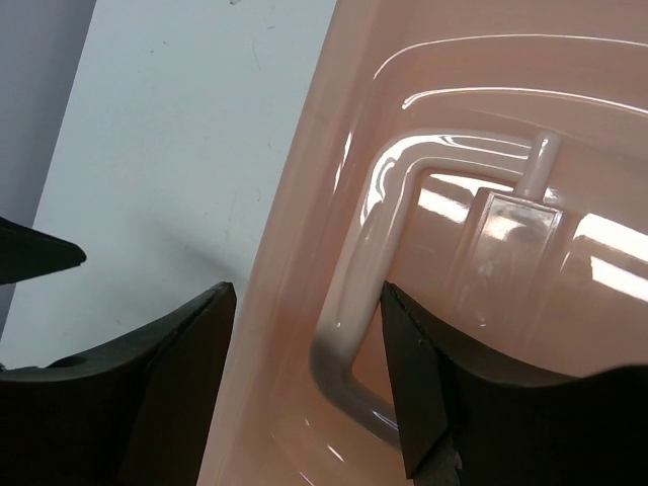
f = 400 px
Depth estimate for point column 211, row 340, please. In centimeters, please. Answer in JSON.
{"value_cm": 12.1}
The pale looped handle @ column 349, row 294 and point column 26, row 158: which of them is farther from the lens? Answer in JSON.
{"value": "point column 26, row 158"}
Estimate the distance from the camera to point column 443, row 206. In centimeters, please. Answer in JSON.
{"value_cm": 14.3}
Of point column 140, row 321 and point column 249, row 334, which has the smaller depth? Answer in JSON.
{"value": "point column 249, row 334"}
camera to point column 194, row 179 distance pls
In centimeters, please. Answer in JSON.
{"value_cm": 46.9}
Point column 26, row 158 and the pale looped handle @ column 349, row 294: distance? In centimeters, please. Answer in JSON.
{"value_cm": 68.3}
Report the depth value at point column 163, row 271. In centimeters, please. Answer in JSON.
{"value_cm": 48.9}
